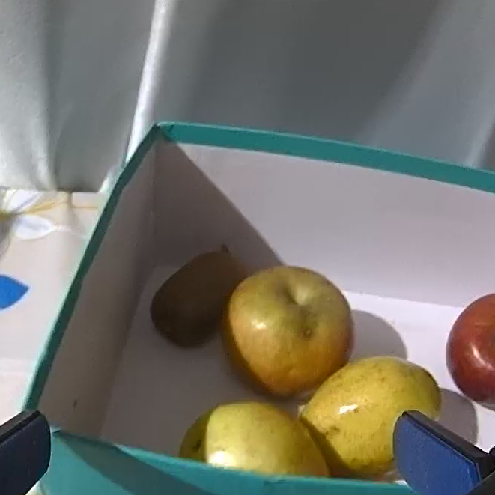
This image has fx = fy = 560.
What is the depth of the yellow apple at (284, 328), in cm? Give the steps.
Actual size ≈ 6.8 cm
Edge pixels: (236, 368), (336, 287)
Size in pixels = √((336 - 236)² + (368 - 287)²) = 129 px
Depth = focal length · actual size / size in pixels = 560 · 6.8 / 129 = 29.5 cm
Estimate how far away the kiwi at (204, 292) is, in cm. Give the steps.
Actual size ≈ 6.3 cm
Edge pixels: (162, 335), (237, 260)
Size in pixels = √((237 - 162)² + (335 - 260)²) = 106 px
Depth = focal length · actual size / size in pixels = 560 · 6.3 / 106 = 33.3 cm
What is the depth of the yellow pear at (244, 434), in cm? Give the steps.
Actual size ≈ 5.5 cm
Edge pixels: (191, 425), (316, 448)
Size in pixels = √((316 - 191)² + (448 - 425)²) = 127 px
Depth = focal length · actual size / size in pixels = 560 · 5.5 / 127 = 24.3 cm
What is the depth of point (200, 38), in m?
0.353
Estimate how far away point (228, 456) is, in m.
0.216
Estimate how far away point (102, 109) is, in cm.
39.0
